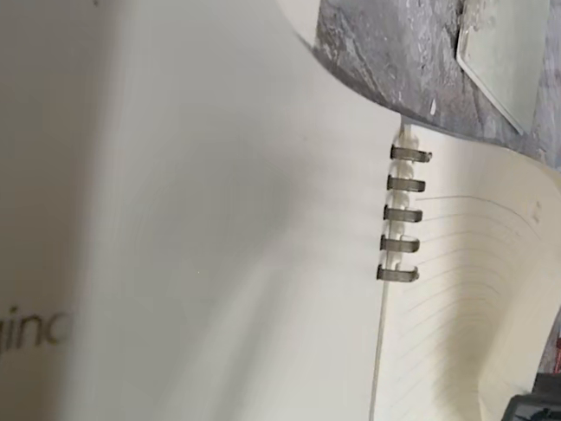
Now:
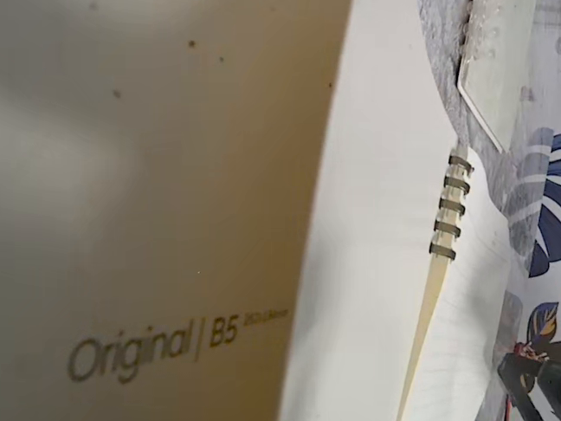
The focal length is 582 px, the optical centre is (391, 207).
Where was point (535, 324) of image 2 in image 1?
out of view
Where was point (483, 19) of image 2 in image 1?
out of view
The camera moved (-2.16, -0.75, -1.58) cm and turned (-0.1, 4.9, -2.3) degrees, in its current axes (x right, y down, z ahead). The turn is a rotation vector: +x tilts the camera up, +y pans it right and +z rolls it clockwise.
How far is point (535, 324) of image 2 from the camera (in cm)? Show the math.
Match in image 1: out of view, so can't triangulate
Estimated depth ≈ 78.6 cm
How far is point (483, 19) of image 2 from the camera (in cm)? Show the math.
Match in image 1: out of view, so can't triangulate
Estimated depth ≈ 26.6 cm
